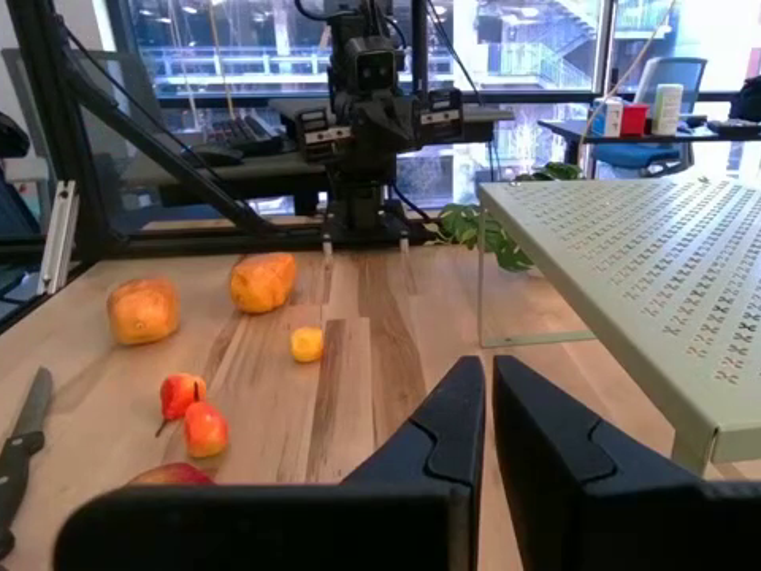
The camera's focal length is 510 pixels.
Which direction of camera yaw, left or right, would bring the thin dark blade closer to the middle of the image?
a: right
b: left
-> b: left
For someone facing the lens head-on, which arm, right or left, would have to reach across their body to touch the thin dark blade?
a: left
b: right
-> a: left
